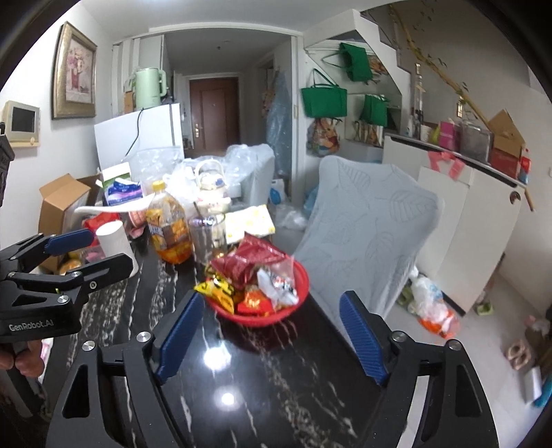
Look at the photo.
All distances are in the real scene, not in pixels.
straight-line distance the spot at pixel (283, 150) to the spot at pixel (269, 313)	83.1 inches
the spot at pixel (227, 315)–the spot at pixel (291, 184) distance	78.5 inches
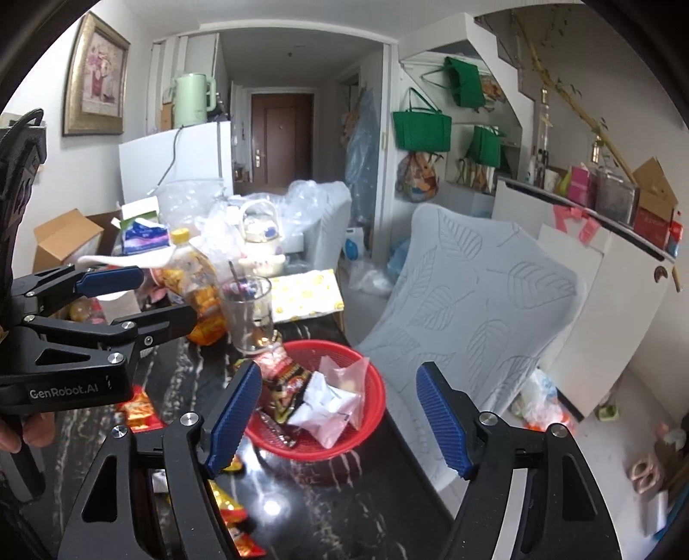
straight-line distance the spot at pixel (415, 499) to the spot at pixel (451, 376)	12.1 inches
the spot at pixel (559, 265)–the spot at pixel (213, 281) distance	23.1 inches
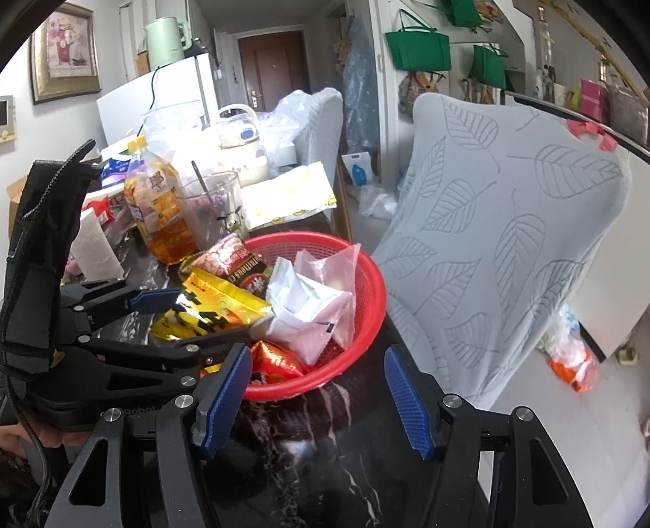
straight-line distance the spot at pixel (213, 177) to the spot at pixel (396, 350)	13.3 inches
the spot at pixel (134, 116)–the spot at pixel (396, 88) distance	64.1 inches
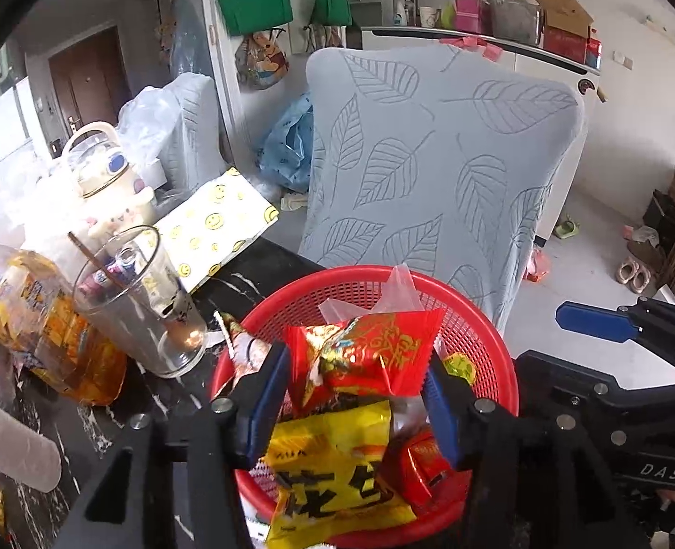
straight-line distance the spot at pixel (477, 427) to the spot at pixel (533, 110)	16.1 inches
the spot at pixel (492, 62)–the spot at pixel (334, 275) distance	16.6 inches
